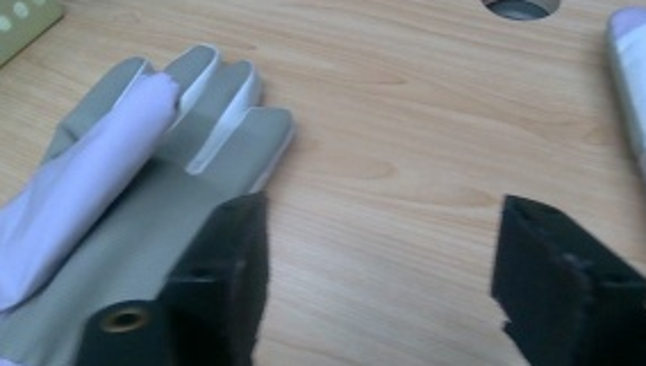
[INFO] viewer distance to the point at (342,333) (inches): 7.8
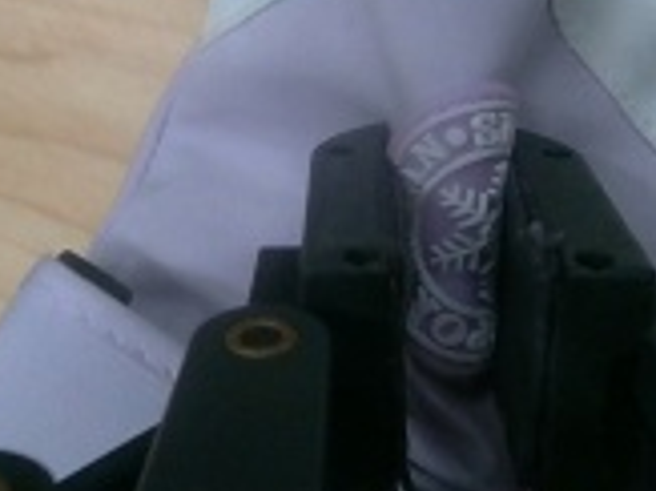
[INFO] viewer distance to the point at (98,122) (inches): 6.3
